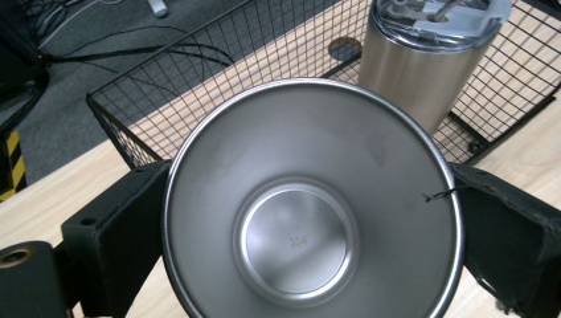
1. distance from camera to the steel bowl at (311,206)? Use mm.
118 mm.
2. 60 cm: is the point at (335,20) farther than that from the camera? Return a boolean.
False
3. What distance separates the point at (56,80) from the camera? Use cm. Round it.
130 cm.
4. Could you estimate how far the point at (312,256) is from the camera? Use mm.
112 mm.
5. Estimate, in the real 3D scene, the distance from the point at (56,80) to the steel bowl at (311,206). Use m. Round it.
1.62 m.
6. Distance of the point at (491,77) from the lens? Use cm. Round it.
36 cm.
